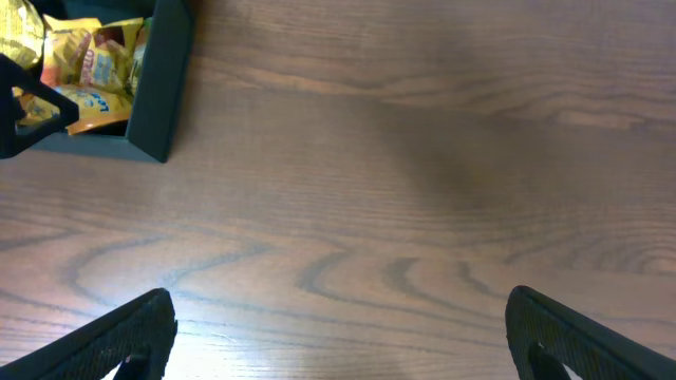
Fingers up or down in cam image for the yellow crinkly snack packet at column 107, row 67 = Up.
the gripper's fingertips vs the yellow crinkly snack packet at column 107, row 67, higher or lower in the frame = Lower.
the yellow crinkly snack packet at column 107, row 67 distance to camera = 13.7 in.
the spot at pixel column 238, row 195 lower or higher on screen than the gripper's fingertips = Higher.
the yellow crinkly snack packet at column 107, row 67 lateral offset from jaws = Left 9.3 in.
